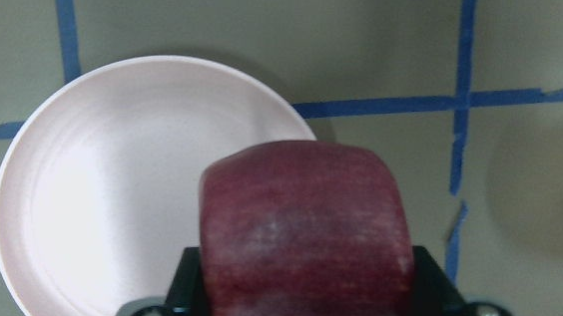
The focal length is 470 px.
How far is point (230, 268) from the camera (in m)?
0.129
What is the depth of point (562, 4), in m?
0.291
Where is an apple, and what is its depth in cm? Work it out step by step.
Location: (307, 257)
Opposite edges: (201, 258), (411, 252)
Size in pixels = sqrt((411 - 201)^2 + (258 - 252)^2) = 210 px
Physical size ≈ 6.1 cm
Distance = focal length * physical size / size in pixels = 470 * 6.1 / 210 = 13.7 cm
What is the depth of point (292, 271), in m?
0.126
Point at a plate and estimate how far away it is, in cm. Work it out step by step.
Location: (95, 203)
Opposite edges: (12, 295), (228, 67)
Size in pixels = sqrt((228 - 12)^2 + (295 - 67)^2) = 314 px
Physical size ≈ 18.0 cm
Distance = focal length * physical size / size in pixels = 470 * 18.0 / 314 = 26.9 cm
